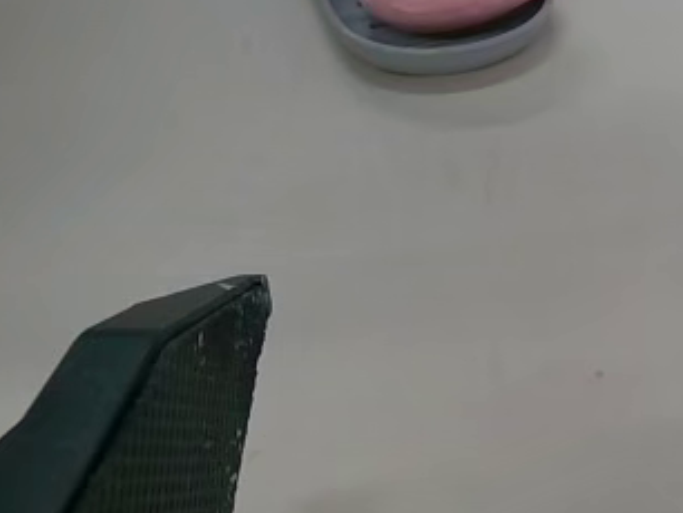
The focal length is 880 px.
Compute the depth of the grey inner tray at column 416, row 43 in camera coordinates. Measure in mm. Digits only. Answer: 208
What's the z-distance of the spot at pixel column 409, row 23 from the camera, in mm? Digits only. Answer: 206
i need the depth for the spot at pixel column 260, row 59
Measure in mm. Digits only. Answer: 227
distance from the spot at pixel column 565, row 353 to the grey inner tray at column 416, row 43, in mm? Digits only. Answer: 97
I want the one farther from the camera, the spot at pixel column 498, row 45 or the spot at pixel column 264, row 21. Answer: spot at pixel column 264, row 21
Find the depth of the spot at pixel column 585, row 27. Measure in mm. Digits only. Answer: 220
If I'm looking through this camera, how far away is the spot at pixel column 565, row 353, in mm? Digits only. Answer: 141
